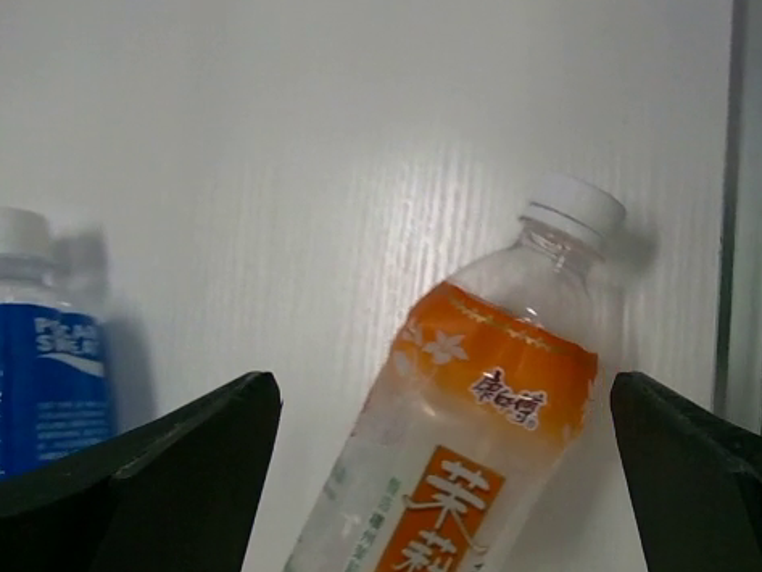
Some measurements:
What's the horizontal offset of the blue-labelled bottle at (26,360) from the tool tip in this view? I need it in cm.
From here, 15.4 cm to the left.

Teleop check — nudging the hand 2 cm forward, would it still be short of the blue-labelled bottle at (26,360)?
yes

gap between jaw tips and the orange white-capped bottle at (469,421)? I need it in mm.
Roughly 24 mm.

